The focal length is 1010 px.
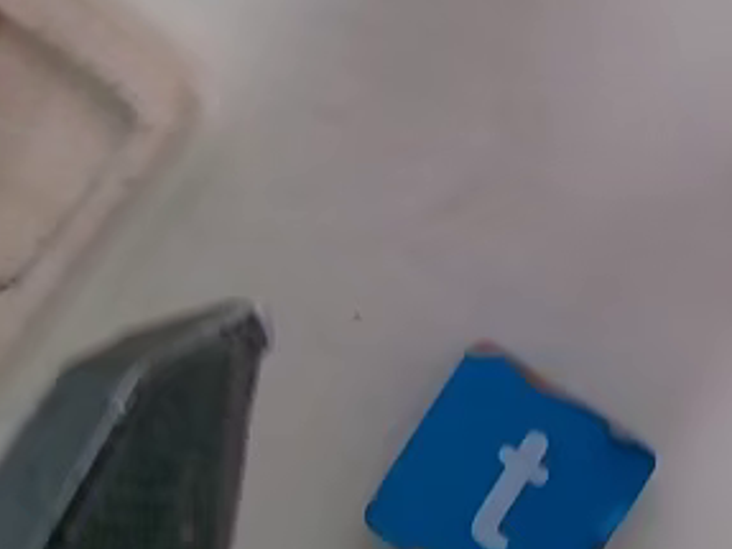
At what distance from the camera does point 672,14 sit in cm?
14.9

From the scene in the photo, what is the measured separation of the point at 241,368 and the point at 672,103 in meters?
0.085

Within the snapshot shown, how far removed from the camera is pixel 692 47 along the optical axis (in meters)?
0.148

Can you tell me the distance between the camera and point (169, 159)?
15.7 cm

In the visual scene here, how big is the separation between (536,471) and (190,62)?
0.080 metres

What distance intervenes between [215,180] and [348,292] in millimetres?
26

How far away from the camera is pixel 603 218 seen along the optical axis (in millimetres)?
149

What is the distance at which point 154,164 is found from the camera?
157mm

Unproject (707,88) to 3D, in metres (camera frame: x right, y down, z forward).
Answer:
(0.052, -0.029, 0.148)

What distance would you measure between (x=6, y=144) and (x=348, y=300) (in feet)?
0.183

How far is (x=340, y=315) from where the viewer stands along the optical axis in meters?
0.154

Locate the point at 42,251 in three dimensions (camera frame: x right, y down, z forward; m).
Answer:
(-0.047, -0.004, 0.158)

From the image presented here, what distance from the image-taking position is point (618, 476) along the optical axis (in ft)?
0.448

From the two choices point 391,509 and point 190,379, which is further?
point 391,509

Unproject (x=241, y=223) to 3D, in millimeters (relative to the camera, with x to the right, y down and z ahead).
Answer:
(-18, -8, 157)

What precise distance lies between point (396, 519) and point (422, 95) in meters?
0.063

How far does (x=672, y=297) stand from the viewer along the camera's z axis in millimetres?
146

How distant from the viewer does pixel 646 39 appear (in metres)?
0.150

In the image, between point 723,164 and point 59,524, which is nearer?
point 59,524

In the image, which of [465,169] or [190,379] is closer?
[190,379]

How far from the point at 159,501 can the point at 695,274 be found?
0.313ft
